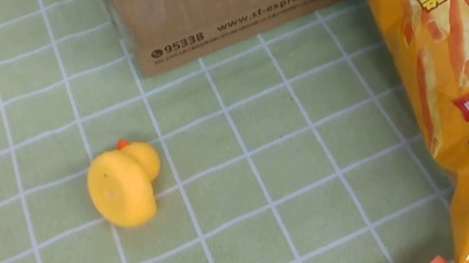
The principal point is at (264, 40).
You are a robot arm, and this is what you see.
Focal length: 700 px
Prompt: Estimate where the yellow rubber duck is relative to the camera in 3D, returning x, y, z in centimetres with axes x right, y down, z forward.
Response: (-8.6, 8.0, 42.6)

